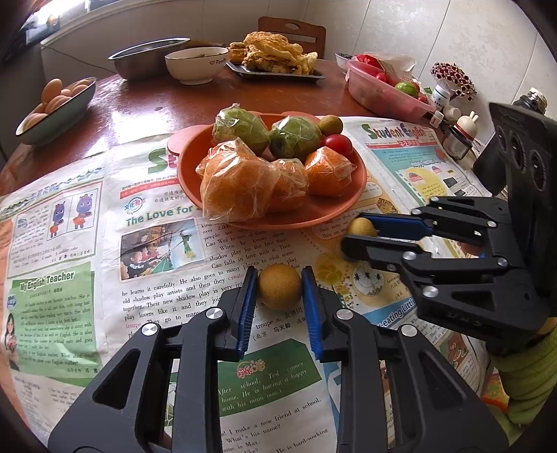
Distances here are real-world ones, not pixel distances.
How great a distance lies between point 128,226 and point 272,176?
0.113 meters

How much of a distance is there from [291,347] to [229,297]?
52 millimetres

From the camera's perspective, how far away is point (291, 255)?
14.5 cm

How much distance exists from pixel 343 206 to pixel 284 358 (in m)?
0.106

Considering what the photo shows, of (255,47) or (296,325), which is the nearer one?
(296,325)

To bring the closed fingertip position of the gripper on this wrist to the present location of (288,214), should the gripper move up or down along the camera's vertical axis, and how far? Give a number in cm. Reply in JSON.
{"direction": "up", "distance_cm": 4.1}

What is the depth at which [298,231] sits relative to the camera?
157 millimetres

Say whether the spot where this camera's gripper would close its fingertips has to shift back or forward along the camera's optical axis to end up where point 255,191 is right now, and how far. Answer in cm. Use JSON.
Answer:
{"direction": "back", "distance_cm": 2.5}

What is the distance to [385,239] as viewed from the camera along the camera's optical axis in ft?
0.404

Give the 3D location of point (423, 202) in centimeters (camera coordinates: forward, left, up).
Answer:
(21.0, -17.0, 2.4)

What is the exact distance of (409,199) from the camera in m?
0.206

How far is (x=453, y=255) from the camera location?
17.5cm

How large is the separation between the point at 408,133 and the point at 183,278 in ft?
1.297

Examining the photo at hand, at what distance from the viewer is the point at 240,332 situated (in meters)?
0.072

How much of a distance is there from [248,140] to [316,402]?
188 mm

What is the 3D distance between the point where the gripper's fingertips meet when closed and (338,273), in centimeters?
4.4

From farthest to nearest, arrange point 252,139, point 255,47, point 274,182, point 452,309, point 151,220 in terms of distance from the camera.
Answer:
point 255,47 → point 252,139 → point 151,220 → point 274,182 → point 452,309

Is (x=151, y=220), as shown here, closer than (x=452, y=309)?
No

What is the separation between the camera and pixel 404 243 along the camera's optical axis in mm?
116

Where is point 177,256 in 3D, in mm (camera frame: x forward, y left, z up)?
(128, 66, -22)

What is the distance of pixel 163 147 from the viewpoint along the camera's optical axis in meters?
0.177

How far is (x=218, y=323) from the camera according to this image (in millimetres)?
73

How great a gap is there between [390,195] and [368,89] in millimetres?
239

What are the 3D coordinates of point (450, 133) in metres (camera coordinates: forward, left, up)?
(0.311, -0.357, 0.186)

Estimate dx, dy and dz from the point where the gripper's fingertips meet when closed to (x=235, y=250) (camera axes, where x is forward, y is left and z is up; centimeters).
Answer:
(0.9, 2.8, 1.7)

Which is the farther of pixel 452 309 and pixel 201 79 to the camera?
pixel 201 79

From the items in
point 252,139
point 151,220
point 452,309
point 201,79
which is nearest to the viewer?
point 452,309
